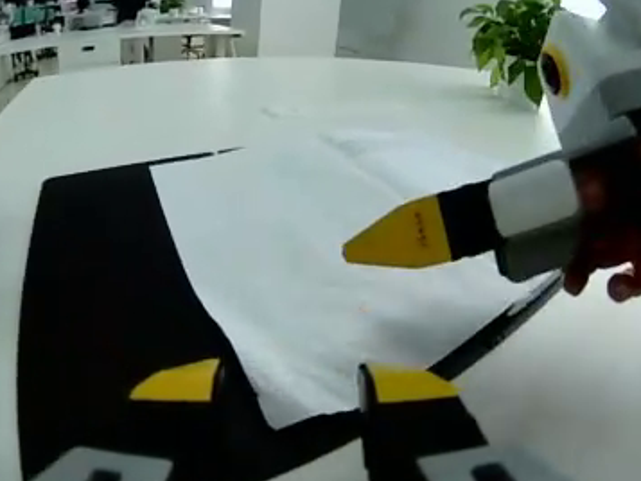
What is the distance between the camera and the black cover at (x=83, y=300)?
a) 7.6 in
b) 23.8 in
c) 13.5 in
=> a
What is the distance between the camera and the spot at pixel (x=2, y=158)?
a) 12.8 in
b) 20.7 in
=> a
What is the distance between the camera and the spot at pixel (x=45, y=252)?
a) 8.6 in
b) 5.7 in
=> a
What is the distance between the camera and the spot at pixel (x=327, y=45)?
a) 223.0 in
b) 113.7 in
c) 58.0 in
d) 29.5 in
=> b
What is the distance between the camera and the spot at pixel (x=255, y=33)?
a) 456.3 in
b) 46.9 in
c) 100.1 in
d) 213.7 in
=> c
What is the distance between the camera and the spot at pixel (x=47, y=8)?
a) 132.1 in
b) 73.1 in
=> a
